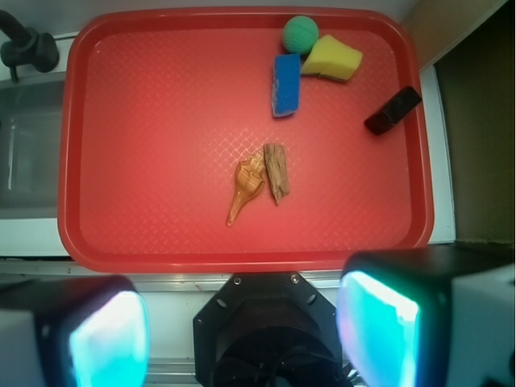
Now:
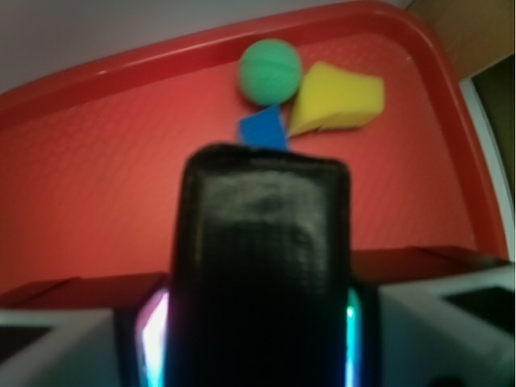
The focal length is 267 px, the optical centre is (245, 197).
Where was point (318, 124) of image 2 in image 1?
[318, 70]
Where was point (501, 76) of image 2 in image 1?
[454, 74]
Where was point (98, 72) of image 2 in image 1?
[204, 14]
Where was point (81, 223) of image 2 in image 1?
[169, 92]
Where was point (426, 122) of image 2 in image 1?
[392, 92]
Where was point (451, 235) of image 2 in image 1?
[392, 164]
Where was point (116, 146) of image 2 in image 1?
[202, 56]
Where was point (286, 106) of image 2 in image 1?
[304, 57]
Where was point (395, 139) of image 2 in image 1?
[368, 96]
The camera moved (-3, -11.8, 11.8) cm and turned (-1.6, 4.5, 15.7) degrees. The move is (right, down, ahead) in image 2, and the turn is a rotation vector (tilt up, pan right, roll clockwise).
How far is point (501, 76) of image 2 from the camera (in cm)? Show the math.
In image 1: (454, 74)
Lens distortion: too large to triangulate
Depth by eye ≈ 18.8 cm
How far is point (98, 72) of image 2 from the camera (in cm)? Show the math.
In image 1: (204, 14)
Lens distortion: too large to triangulate
Depth by eye ≈ 17.5 cm
